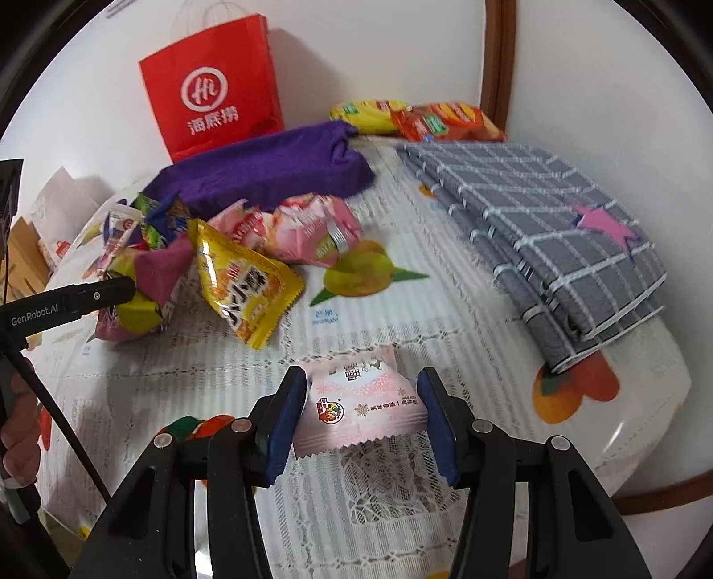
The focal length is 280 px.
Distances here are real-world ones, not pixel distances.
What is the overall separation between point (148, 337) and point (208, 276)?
0.314ft

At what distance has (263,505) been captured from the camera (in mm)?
106

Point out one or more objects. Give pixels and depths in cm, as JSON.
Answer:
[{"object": "yellow packet", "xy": [243, 285], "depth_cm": 15.6}, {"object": "folded grey checked cloth", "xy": [548, 223], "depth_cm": 19.6}, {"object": "small pale pink packet", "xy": [361, 410], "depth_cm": 9.6}]

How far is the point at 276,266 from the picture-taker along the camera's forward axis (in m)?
0.181

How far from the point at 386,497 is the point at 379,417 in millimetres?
57

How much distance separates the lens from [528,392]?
0.139 metres

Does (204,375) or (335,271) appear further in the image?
(335,271)

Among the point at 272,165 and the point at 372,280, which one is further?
the point at 272,165

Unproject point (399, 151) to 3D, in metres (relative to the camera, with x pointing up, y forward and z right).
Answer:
(0.209, 0.334, 0.050)

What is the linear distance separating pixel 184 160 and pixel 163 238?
27.2 cm

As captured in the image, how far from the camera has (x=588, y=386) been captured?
0.440 ft

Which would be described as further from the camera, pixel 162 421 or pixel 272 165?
pixel 272 165

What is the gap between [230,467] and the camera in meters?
0.056

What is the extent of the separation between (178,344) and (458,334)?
19.7 centimetres

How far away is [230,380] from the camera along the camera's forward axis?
5.98 inches

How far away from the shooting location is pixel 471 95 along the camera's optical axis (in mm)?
479

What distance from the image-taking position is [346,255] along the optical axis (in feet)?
0.714

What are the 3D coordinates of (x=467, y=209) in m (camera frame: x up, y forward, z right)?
(0.086, 0.228, 0.095)
